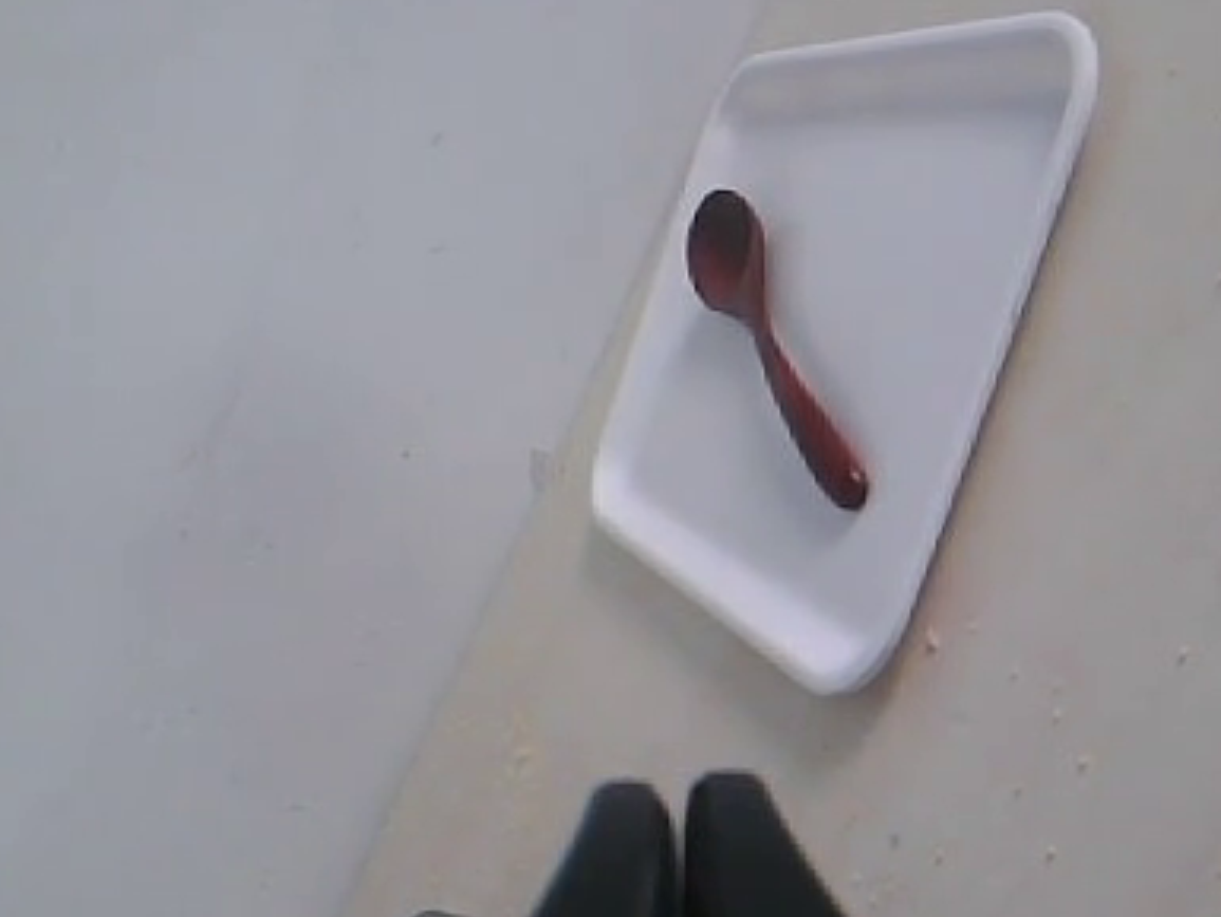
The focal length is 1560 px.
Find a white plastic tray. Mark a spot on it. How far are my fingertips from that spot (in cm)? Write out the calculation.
Where the fingertips would meet: pixel (663, 890), depth ≈ 12.0 cm
White plastic tray: pixel (902, 160), depth ≈ 50.6 cm
Forward = object depth − fingertip depth = 50.6 − 12.0 = 38.6 cm
Right of the fingertips ≈ 7.5 cm
Down from the fingertips ≈ -13.4 cm
Straight-line distance = √(forward² + right² + down²) = √(38.6² + 7.5² + (-13.4)²) = 41.5 cm
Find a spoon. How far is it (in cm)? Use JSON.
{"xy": [724, 239], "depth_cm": 59.2}
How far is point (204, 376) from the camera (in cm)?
66.9
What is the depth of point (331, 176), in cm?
64.1
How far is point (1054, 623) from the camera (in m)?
0.369
